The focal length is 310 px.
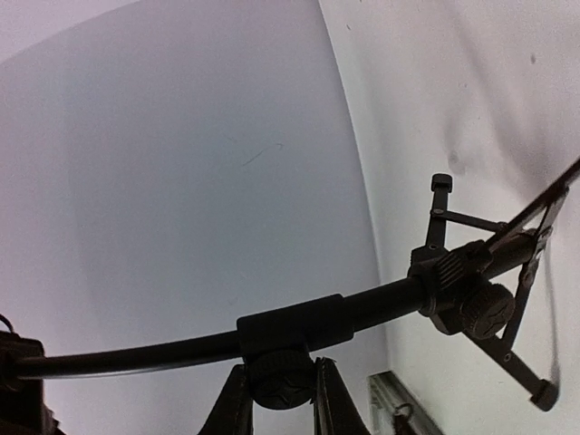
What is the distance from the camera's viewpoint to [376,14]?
0.272m

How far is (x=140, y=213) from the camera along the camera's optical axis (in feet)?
1.486

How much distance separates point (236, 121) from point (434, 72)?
1.039 ft

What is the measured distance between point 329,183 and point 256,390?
402mm

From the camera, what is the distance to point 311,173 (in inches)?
18.23

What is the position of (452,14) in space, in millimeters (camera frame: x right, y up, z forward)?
(117, 140, 162)

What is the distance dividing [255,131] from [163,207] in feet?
0.594

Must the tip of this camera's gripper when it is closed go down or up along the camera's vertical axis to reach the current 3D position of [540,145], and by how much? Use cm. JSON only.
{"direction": "up", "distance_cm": 9.1}

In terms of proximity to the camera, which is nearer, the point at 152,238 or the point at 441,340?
the point at 441,340

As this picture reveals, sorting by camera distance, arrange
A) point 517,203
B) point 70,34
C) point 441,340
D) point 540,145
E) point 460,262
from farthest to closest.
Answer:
point 70,34
point 441,340
point 517,203
point 540,145
point 460,262

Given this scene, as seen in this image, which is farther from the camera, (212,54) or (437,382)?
(212,54)

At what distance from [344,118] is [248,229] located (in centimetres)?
22.7

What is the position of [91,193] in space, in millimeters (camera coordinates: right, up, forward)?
(-317, 41, 449)

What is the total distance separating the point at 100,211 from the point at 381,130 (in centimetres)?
43.8

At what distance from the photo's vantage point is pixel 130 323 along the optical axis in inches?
17.80

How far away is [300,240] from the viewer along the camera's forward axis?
463 millimetres

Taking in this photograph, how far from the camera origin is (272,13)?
46.1cm

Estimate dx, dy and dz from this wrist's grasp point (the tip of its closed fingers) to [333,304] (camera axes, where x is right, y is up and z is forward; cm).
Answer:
(1.8, 2.3, 0.9)

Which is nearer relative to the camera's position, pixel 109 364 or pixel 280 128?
pixel 109 364

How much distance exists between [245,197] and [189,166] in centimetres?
9.8

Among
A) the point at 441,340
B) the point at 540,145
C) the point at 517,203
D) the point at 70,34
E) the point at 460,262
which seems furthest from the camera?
the point at 70,34

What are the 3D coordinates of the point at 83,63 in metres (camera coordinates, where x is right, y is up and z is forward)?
(-0.371, 0.286, 0.448)

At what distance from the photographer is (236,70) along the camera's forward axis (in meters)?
0.459

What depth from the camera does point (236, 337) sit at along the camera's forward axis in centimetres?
10.2

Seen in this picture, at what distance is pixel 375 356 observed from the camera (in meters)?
0.468

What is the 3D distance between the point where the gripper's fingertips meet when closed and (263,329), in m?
0.018

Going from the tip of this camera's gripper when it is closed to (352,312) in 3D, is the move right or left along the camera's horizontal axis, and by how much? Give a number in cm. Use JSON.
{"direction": "right", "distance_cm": 2.4}
